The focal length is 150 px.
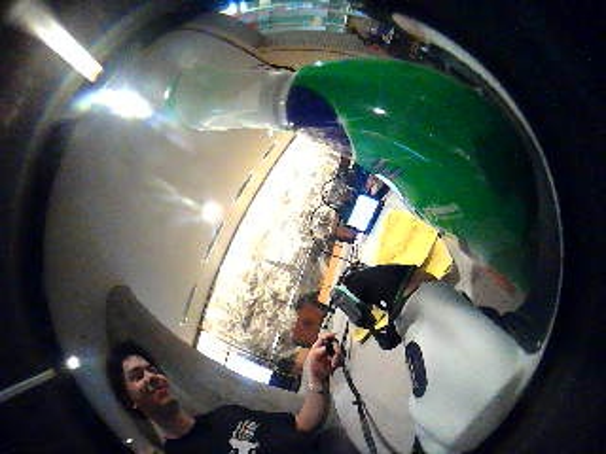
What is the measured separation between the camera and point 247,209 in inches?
151.81

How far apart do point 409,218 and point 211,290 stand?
4.326 metres

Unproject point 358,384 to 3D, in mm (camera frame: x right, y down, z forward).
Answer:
(109, 244, 208)

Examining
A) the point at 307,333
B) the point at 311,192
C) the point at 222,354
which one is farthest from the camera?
the point at 311,192

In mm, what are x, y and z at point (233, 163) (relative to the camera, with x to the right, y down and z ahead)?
(-1653, -2292, 2836)

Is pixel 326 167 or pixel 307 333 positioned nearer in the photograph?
pixel 307 333

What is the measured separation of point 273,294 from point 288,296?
39.6 cm

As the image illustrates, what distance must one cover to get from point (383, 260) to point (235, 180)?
3.894 m

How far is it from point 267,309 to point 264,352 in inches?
45.91

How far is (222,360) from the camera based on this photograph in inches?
113.80

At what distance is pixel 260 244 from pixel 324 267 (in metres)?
1.847

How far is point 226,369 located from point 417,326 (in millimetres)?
1643

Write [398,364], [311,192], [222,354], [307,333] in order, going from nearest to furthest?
[398,364] < [307,333] < [222,354] < [311,192]

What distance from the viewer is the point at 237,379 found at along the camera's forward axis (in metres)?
1.002

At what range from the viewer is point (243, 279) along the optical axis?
360.5cm

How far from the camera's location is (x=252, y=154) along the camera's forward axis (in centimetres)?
321.1

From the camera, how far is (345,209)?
47.0 centimetres

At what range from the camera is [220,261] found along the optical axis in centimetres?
359.7

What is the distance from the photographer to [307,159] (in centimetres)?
420.8

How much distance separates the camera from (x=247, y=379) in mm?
1064

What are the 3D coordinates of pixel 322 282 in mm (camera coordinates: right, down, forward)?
(539, 640, 3781)

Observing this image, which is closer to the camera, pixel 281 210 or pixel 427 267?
pixel 427 267
